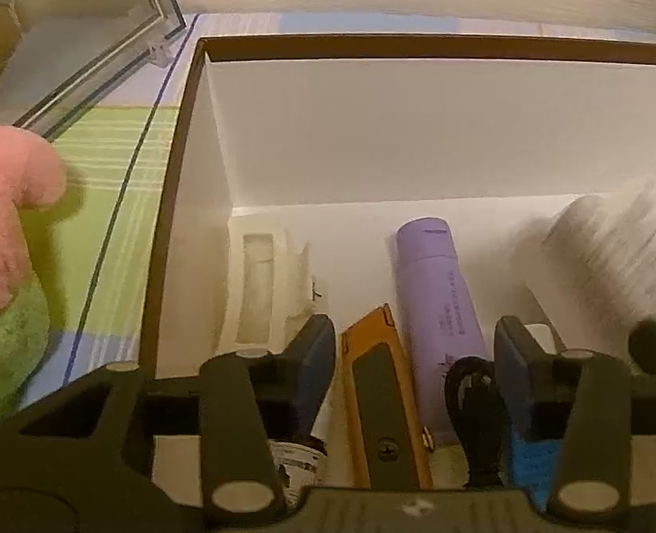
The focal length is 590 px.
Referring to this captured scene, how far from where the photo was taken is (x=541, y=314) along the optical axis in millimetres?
292

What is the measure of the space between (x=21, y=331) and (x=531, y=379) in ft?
0.736

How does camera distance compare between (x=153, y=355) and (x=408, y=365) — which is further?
(x=408, y=365)

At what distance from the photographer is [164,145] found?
37.0cm

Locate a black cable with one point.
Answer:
(473,398)

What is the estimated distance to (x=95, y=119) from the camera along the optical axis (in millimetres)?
384

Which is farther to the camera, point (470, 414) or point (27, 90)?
point (27, 90)

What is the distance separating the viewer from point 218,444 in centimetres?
7.8

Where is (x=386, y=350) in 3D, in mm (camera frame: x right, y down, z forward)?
(27, 39, 273)

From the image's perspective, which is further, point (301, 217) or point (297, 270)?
point (301, 217)

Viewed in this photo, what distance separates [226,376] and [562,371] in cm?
5.8

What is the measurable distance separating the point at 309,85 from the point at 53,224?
18.3cm

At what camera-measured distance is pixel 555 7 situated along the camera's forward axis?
1.459 feet

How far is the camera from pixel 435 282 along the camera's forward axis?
0.284 meters

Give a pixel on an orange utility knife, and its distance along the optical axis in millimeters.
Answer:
(382, 395), 259 millimeters

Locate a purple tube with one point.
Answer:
[437,300]

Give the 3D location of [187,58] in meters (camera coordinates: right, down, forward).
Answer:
(-0.110, -0.154, 0.421)

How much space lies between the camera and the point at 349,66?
256 mm

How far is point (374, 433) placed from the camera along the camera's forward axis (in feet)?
0.817

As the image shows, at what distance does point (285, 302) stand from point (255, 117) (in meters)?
0.091
